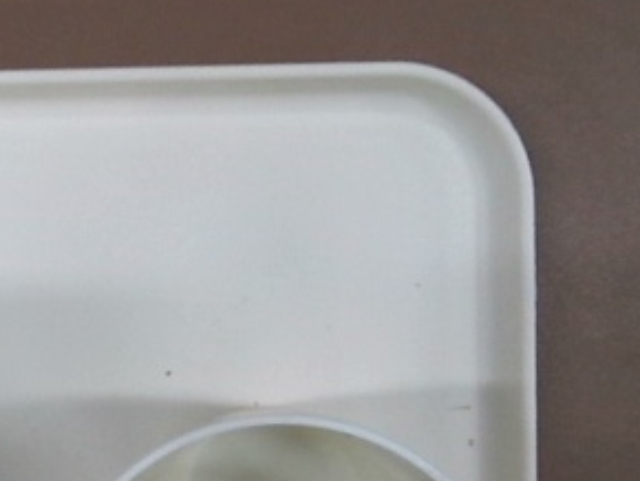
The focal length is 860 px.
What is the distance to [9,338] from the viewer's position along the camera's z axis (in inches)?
8.37

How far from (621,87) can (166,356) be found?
0.446 feet

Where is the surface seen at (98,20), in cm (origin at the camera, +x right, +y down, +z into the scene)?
(-5.9, -5.8, 22.2)

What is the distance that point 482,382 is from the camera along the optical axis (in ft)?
0.729

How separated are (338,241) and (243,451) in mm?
58

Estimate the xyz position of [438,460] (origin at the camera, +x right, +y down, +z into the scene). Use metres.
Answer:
(0.029, 0.055, 0.220)

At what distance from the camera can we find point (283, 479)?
20.3 cm

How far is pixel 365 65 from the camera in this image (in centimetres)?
22.1

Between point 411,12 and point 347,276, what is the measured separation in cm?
7.1

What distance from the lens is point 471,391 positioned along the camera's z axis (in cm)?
22.2

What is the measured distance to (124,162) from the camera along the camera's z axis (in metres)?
0.218

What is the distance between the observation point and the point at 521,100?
0.234 meters

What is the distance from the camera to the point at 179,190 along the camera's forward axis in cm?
21.9

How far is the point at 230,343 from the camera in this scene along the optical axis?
218 millimetres

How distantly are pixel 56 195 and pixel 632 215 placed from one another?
0.487ft

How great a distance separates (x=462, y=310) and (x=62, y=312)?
10.2 cm

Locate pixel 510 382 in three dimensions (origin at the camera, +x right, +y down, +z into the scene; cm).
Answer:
(4.7, 3.6, 22.2)

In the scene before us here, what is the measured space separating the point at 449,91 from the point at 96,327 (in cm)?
10.7
